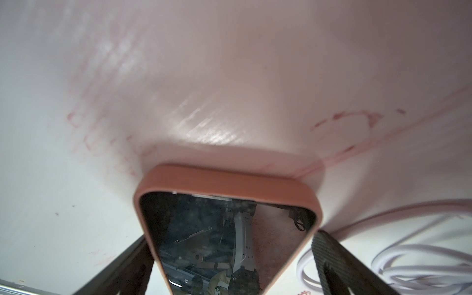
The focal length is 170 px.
[request] From the jaws, how far left or right is the phone (centimeters)? Return JSON. Count left as positive.
[reply] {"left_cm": 0.3}
[request] From the hand camera, give the phone's vertical offset from the gripper centerline. [centimeters] Return JSON. Count up as positive.
[reply] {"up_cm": 2.6}
[request] Quick one: depth of the phone (centimeters)? Return JSON.
[reply] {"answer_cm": 7.3}
